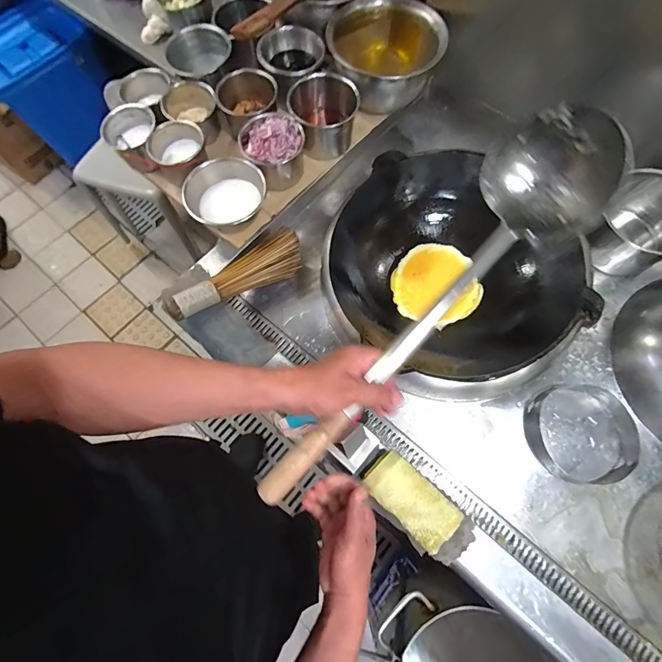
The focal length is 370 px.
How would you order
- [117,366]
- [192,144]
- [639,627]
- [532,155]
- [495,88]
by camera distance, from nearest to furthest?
[117,366] → [532,155] → [639,627] → [192,144] → [495,88]

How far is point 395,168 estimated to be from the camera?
2.378 ft

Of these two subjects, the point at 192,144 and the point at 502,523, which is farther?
the point at 192,144

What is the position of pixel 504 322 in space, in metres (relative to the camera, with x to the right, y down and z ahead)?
(0.295, -0.014, 0.632)

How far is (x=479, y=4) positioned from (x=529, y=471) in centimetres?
105.6

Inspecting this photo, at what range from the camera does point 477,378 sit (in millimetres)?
690

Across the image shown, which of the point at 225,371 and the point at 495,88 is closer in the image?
the point at 225,371

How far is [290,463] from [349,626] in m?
0.20

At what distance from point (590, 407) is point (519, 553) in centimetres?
31.4

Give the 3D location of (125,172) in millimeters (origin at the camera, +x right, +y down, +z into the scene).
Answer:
(-666, -514, 1209)

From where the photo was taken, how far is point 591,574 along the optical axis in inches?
25.23

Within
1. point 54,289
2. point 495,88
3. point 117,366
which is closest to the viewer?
point 117,366

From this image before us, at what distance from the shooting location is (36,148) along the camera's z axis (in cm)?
166.1

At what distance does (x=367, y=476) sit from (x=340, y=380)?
0.31m

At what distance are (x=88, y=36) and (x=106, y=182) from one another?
0.51 metres

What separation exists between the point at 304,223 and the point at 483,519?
2.379 feet

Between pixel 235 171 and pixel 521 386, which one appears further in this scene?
pixel 235 171

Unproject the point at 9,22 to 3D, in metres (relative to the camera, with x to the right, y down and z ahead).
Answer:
(-1.142, -1.095, 1.323)

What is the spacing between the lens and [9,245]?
5.445 feet

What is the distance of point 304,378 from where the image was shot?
40.1cm

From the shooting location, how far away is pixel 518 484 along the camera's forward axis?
0.71m

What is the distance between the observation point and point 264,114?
819 mm

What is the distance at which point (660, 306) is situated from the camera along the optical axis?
2.455 feet
